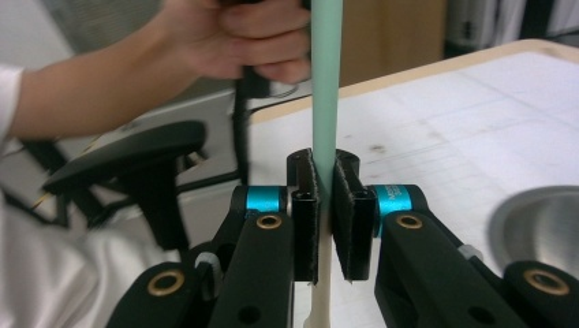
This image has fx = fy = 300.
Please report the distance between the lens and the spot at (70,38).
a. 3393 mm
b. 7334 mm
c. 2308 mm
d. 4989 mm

c.

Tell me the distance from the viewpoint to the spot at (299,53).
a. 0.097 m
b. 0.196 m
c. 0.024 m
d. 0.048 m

b.

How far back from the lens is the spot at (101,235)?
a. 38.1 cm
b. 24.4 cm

a.

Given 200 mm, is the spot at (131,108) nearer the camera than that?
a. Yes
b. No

b.

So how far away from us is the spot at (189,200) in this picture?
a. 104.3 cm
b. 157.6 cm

b.

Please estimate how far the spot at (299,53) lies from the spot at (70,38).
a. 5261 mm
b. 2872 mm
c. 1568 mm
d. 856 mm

b.

